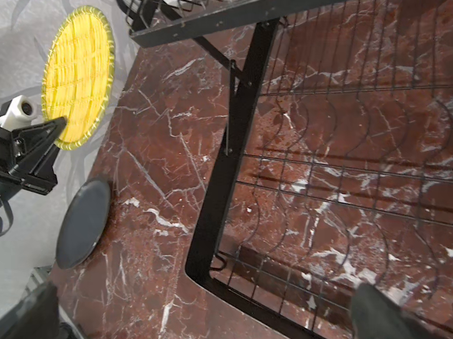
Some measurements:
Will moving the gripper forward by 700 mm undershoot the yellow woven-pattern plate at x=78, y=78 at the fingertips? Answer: No
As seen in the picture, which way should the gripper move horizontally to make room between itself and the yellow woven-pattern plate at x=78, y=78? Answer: right
